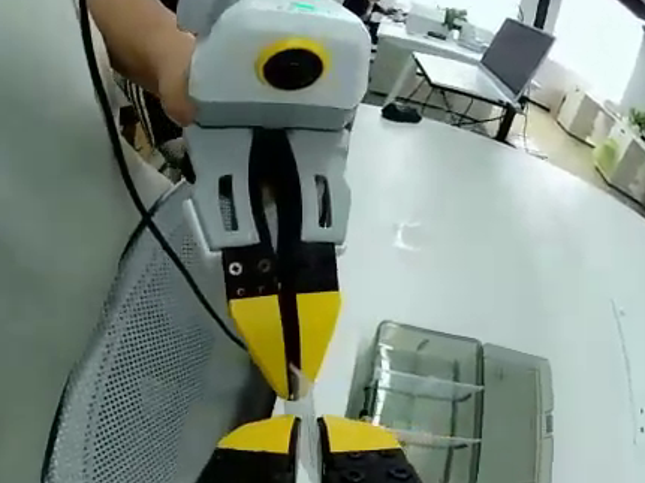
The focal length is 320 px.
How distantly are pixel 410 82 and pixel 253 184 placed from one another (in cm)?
253.1

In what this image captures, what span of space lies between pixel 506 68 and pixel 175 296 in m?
1.007

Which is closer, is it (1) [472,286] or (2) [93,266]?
(2) [93,266]

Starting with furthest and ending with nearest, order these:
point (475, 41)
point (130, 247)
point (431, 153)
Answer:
point (475, 41) > point (431, 153) > point (130, 247)

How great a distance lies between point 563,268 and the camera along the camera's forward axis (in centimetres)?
44.9

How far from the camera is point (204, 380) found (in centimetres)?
23.7

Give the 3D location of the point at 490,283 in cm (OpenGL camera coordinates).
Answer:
(24.1, -5.4, -40.5)

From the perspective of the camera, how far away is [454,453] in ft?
0.801

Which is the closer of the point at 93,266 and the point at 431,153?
the point at 93,266

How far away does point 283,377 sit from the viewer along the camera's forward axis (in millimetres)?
122

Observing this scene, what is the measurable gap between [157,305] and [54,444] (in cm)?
13.4

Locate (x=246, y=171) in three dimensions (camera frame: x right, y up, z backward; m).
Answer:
(-0.033, 0.032, -0.136)

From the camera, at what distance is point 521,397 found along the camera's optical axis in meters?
0.274

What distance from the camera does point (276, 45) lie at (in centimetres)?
9.6

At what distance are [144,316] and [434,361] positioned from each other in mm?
294

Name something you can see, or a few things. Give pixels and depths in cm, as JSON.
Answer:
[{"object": "table", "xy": [497, 256], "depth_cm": 44.3}, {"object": "fixture", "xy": [452, 405], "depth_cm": 28.4}]

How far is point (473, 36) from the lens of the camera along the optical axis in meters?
2.150

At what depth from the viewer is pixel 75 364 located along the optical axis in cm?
13.7
